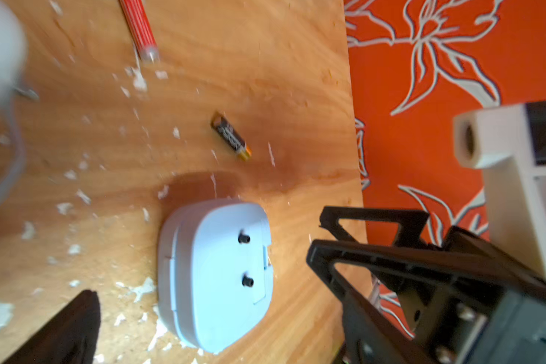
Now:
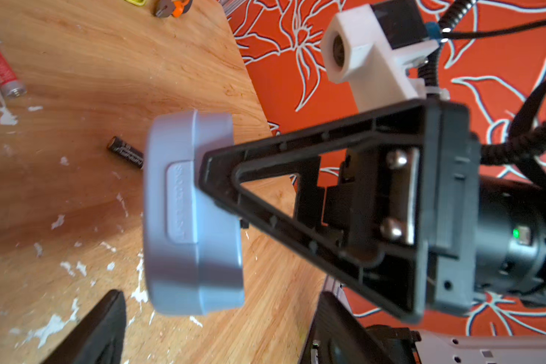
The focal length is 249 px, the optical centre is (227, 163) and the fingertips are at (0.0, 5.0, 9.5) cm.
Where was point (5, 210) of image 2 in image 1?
[127, 173]
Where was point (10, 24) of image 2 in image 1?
out of view
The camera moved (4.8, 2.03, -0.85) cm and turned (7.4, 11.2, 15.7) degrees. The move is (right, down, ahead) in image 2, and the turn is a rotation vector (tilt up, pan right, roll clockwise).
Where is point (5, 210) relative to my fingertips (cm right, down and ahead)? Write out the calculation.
In image 1: (127, 173)
Lens distortion: small
With the camera's turn undone = (127, 173) rotated by (-7.4, -11.2, -15.7) degrees = (75, 246)
Shift in x = 75 - 5 = 70 px
Pixels from centre = 75 - 227 = -152 px
Depth = (focal length * move right - pixels from centre * move ahead) / shift = (249 * 4.8 - (-152) * (-0.85)) / 70 = (1195.2 - 129.2) / 70 = 1066 / 70 = 15.2 cm
Right of the camera ~ -13.5 cm
Down from the camera ~ 2.7 cm
From the fingertips = (right, down, depth) - fingertips = (-13.5, 2.7, 15.2) - (0.0, 5.0, 9.5) = (-13.5, -2.3, 5.7) cm
If I closed now, would that point be between the fingertips? no
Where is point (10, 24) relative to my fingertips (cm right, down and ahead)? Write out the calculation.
In image 1: out of view, so can't triangulate
Depth ~ 19.8 cm
Right of the camera ~ -17.3 cm
Down from the camera ~ -10.3 cm
From the fingertips = (right, down, depth) - fingertips = (-17.3, -10.3, 19.8) - (0.0, 5.0, 9.5) = (-17.3, -15.3, 10.3) cm
If I closed now, would that point be between the fingertips? no
